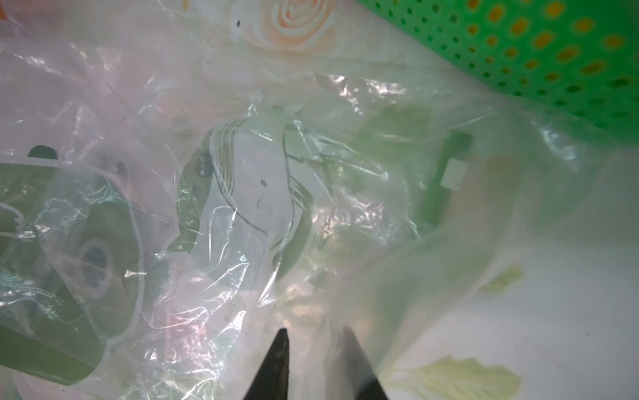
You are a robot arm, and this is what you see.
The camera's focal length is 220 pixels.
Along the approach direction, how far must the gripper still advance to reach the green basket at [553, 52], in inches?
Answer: 0.9
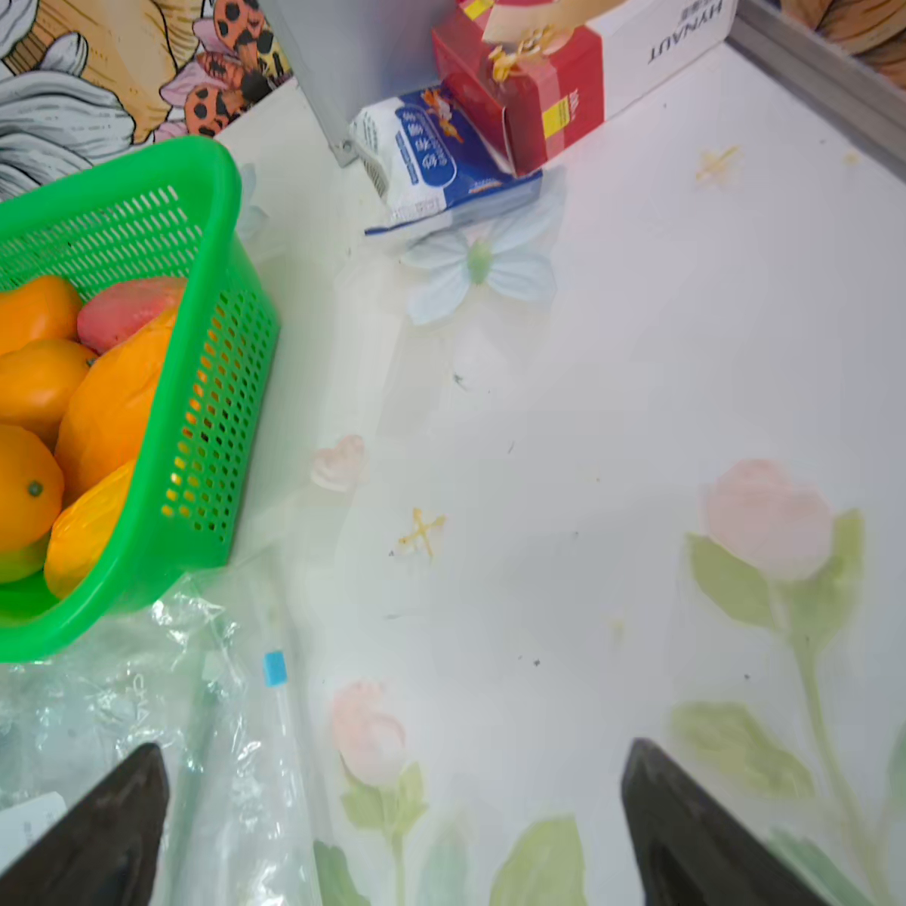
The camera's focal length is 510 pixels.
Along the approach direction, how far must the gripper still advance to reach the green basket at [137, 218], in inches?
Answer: 11.8
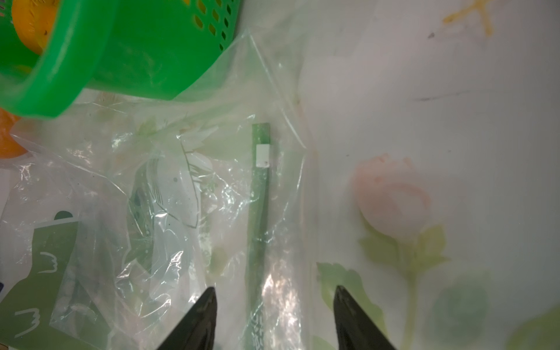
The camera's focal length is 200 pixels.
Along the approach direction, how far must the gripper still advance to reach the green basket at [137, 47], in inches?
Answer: 2.0
